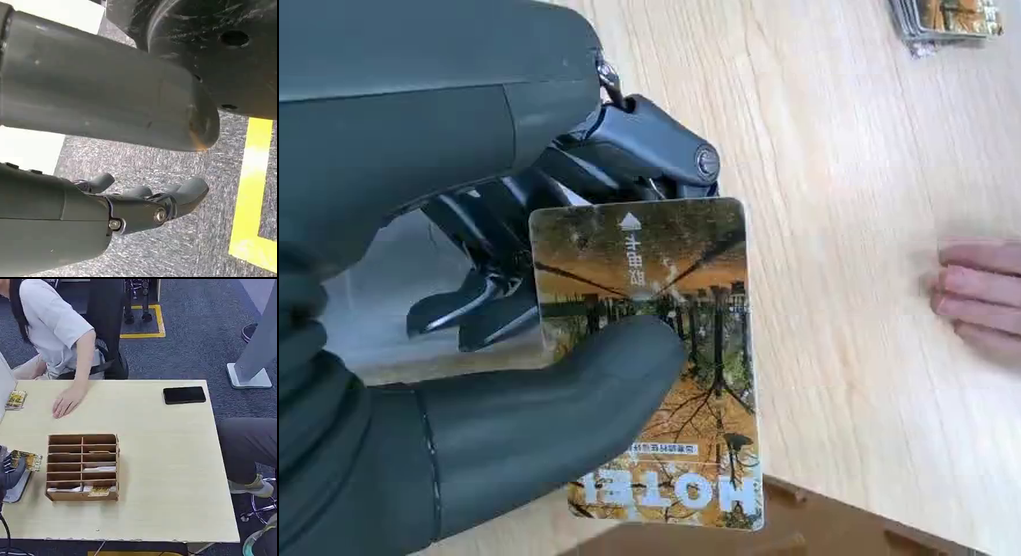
the spot at 899,111 depth (centimetres): 33.3
the spot at 800,291 depth value (centimetres): 27.0
depth to the spot at 833,225 (centimetres): 28.8
viewer distance to the spot at 841,45 (centimetres): 31.5
the spot at 892,494 depth from viewpoint (centimetres): 27.3
the spot at 972,212 depth (from camera) (centimetres): 35.2
